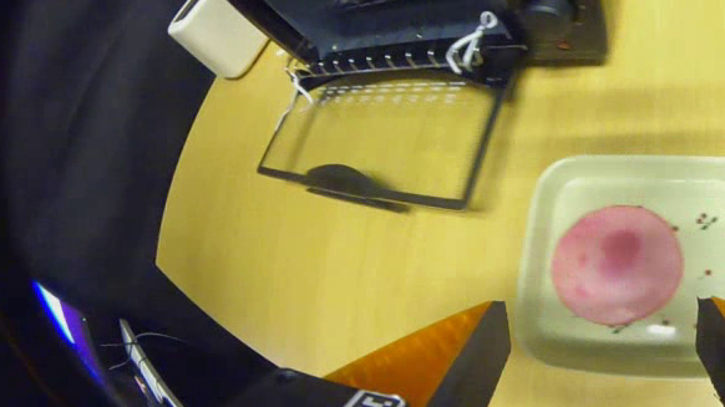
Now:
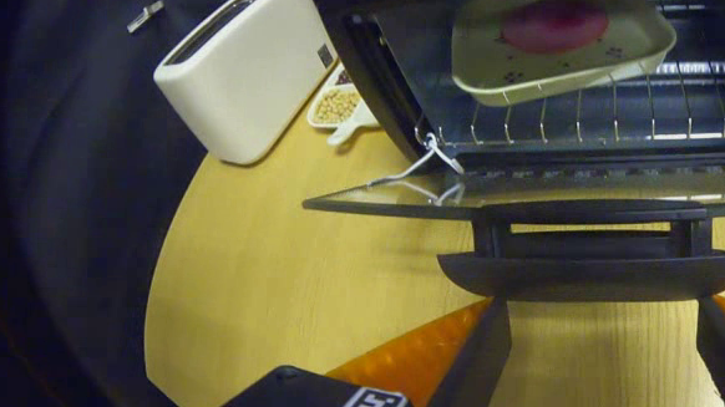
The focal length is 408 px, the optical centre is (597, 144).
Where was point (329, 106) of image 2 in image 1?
hidden
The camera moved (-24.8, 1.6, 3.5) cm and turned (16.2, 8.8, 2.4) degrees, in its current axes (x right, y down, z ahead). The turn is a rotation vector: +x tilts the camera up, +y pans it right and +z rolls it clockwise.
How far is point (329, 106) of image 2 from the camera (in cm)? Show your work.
In image 1: hidden, so can't triangulate
Depth by eye ≈ 37.2 cm
